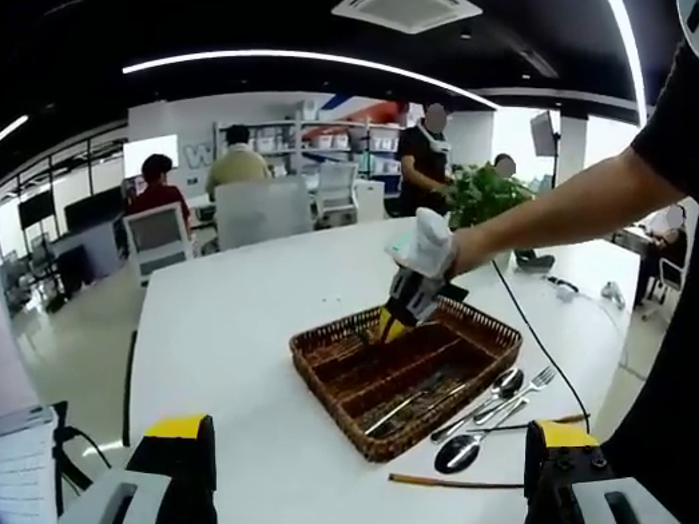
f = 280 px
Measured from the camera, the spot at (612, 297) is 60.5 cm away.
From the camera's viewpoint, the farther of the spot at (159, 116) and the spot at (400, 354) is the spot at (159, 116).
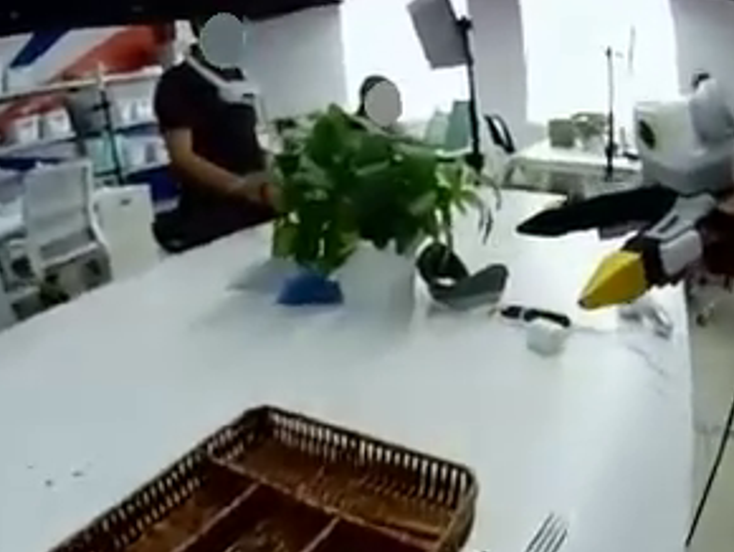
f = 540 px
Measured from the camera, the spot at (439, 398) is 63.7 cm away.
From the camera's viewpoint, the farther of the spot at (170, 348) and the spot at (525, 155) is the spot at (525, 155).
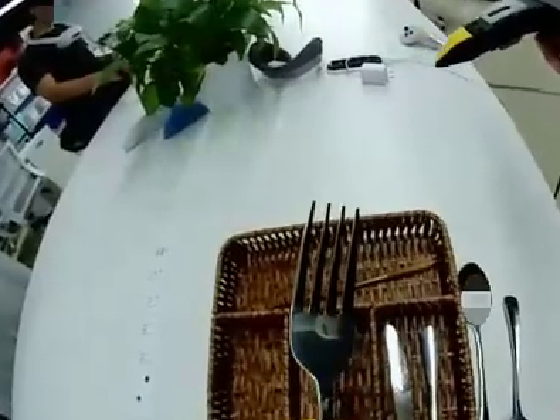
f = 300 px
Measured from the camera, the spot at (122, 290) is 44.3 cm away.
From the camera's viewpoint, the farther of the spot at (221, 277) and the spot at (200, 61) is the spot at (200, 61).
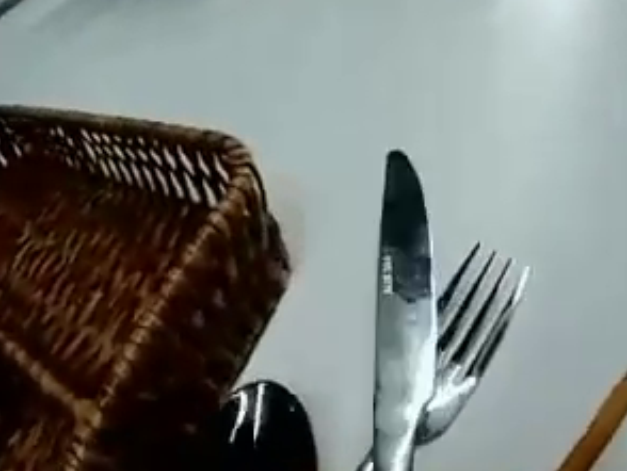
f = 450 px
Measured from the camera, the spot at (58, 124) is 20.7 cm away.
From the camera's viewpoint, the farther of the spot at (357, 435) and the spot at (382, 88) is the spot at (382, 88).
